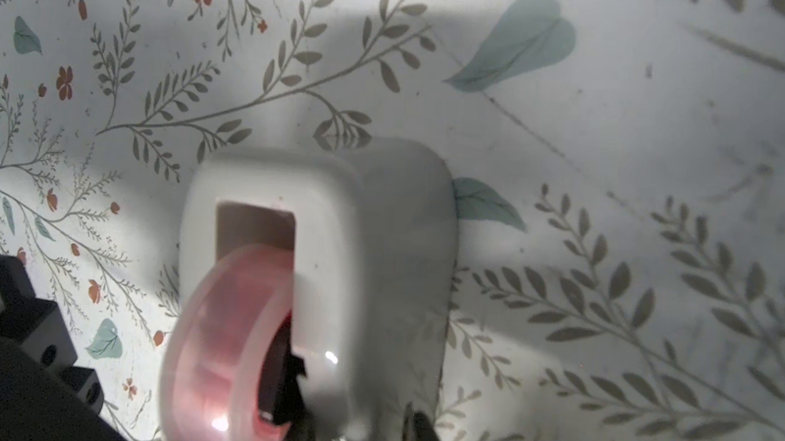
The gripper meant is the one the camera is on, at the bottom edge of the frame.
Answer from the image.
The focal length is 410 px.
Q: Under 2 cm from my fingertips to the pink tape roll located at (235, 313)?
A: no
